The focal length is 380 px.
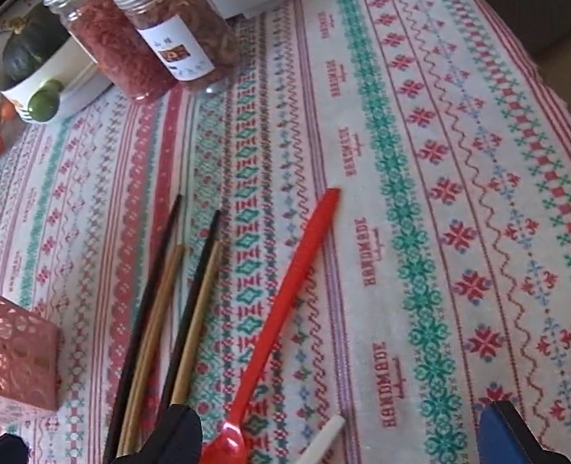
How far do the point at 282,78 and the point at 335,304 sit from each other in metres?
0.190

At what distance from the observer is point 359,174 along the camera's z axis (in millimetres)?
264

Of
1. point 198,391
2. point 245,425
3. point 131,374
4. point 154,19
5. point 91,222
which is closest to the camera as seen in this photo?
point 245,425

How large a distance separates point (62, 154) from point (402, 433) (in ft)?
1.326

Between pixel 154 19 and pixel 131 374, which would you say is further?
pixel 154 19

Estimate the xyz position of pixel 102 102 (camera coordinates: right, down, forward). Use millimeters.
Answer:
(-191, -137, 438)

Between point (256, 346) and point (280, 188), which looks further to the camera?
point (280, 188)

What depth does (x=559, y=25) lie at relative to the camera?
0.570 metres

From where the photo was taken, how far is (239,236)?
27.8cm

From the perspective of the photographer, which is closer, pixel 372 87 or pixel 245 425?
pixel 245 425

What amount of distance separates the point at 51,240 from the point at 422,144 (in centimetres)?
30.7

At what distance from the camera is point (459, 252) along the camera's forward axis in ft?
0.704

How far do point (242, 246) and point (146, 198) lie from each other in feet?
0.347

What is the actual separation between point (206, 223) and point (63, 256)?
143mm

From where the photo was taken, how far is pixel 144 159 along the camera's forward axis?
0.358 m

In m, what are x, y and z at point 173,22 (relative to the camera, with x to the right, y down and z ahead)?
(-0.083, -0.150, 0.297)

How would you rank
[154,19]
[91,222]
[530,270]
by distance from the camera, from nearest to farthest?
[530,270], [154,19], [91,222]

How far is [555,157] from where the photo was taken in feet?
0.705

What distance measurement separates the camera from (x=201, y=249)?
0.285 meters

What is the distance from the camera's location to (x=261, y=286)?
0.831 ft

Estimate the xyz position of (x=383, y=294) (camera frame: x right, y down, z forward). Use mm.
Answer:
(48, 31, 221)

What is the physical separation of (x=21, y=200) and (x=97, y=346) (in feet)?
0.745

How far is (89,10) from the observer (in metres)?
0.315
